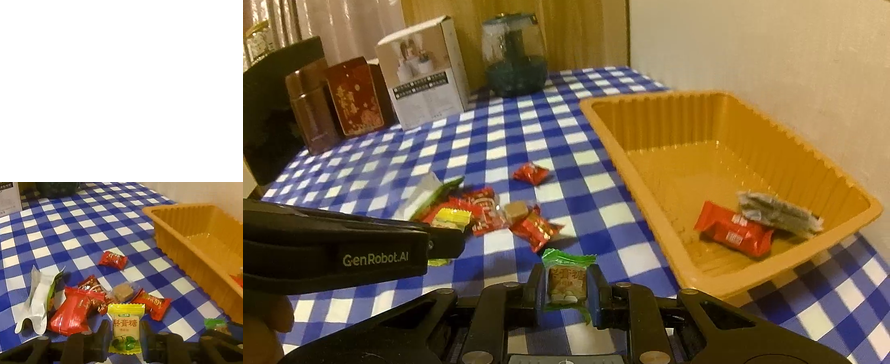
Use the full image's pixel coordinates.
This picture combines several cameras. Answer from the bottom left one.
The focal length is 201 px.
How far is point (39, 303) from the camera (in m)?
0.210
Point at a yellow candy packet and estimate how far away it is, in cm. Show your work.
Location: (125, 323)
Edges: (125, 354), (126, 303)
Size in pixels = sqrt((126 - 125)**2 + (354 - 303)**2) = 51 px
Real size ~ 3.9 cm
Distance from the camera = focal length * real size / size in pixels = 201 * 3.9 / 51 = 15.4 cm
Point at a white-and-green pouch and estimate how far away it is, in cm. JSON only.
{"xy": [38, 303], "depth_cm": 21.0}
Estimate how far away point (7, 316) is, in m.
0.216
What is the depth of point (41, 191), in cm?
45.2
